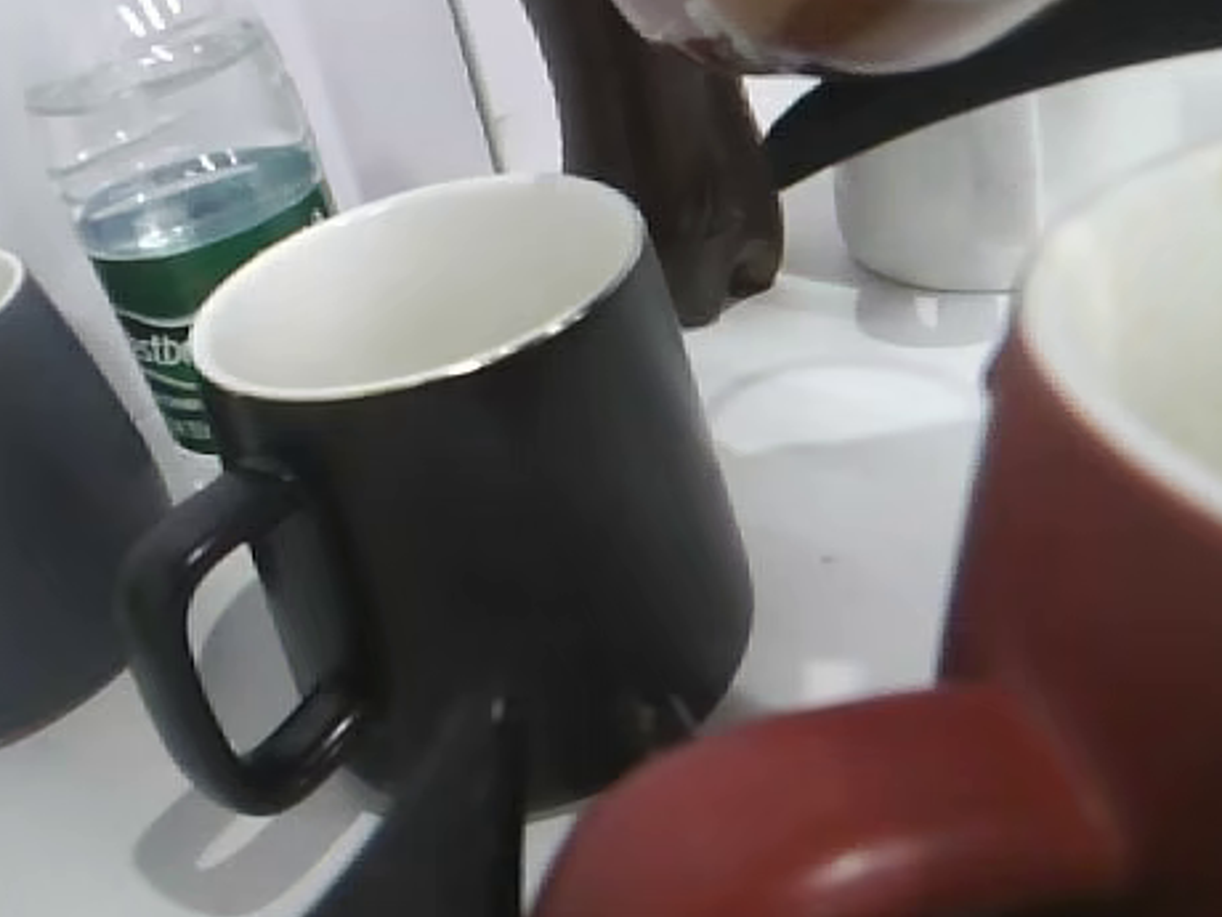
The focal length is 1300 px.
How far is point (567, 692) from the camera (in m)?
0.213
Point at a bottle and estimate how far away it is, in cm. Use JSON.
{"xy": [166, 110], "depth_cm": 28.2}
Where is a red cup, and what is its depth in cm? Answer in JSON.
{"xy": [1133, 785], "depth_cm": 7.4}
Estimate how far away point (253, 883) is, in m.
0.227
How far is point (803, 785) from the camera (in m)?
0.073
